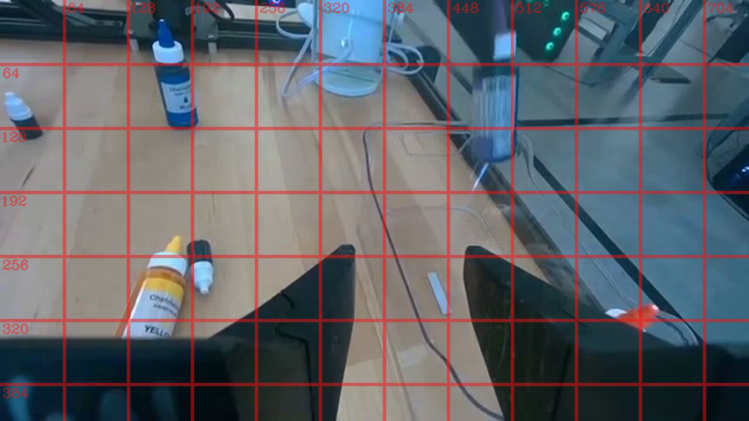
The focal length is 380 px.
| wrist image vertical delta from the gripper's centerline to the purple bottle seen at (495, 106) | Up 1.1 inches |
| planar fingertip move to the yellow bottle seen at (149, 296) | Left 6.6 inches and down 3.7 inches |
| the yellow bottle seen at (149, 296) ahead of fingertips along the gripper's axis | 5.3 inches |
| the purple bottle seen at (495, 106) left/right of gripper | Right |
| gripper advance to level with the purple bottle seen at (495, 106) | 8.4 inches |
